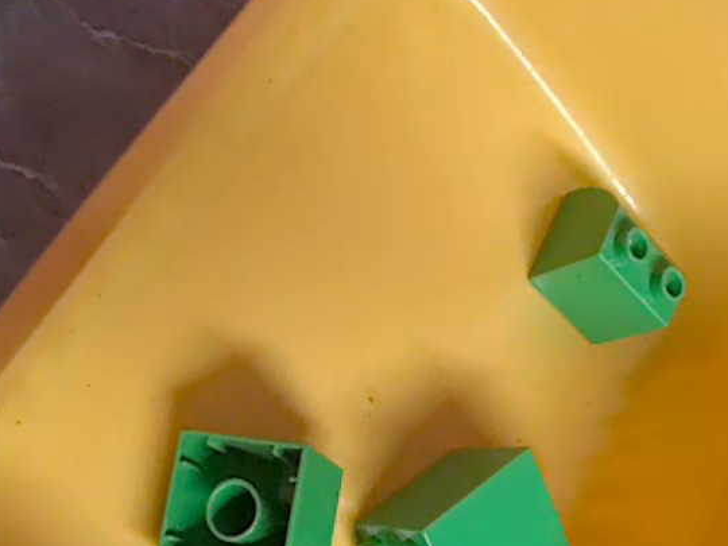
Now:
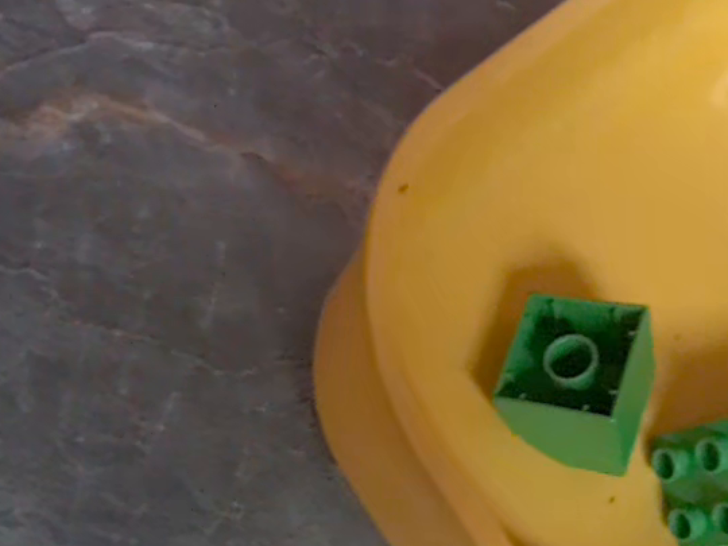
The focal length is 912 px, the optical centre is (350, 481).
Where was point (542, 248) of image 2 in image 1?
[205, 348]
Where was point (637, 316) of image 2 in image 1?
[297, 452]
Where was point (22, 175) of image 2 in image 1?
out of view
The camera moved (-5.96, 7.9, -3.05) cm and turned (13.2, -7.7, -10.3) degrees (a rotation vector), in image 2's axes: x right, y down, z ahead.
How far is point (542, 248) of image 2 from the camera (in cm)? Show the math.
In image 1: (205, 348)
Lens distortion: small, but non-square pixels can throw off triangulation
Depth ≈ 25.6 cm
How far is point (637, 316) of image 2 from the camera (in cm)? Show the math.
In image 1: (297, 452)
Lens distortion: small, but non-square pixels can throw off triangulation
Depth ≈ 22.8 cm
